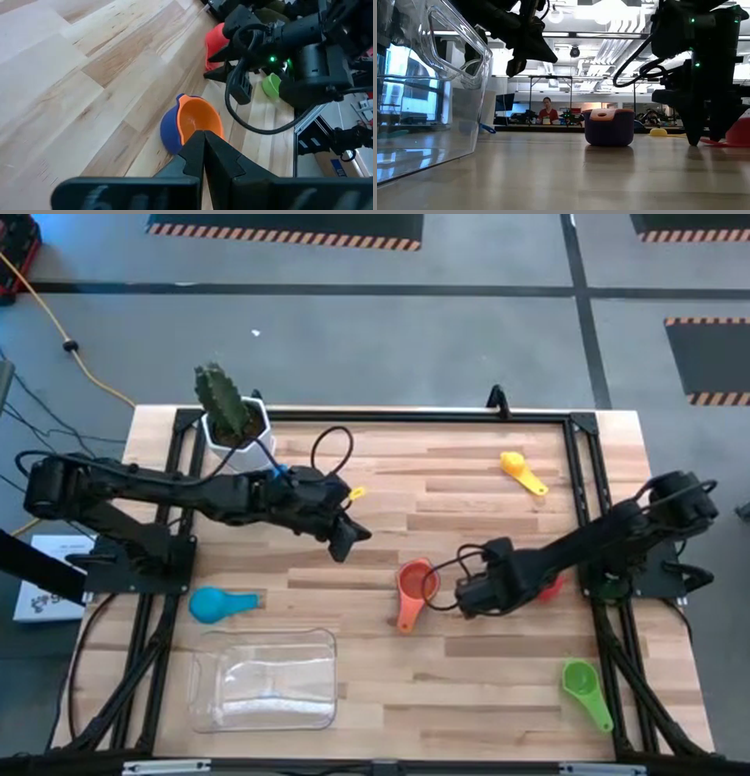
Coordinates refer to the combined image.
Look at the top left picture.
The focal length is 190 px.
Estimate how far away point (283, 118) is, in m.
0.546
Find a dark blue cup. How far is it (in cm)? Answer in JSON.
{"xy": [169, 129], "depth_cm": 25.6}
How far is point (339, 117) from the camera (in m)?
3.709
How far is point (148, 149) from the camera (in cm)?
26.2
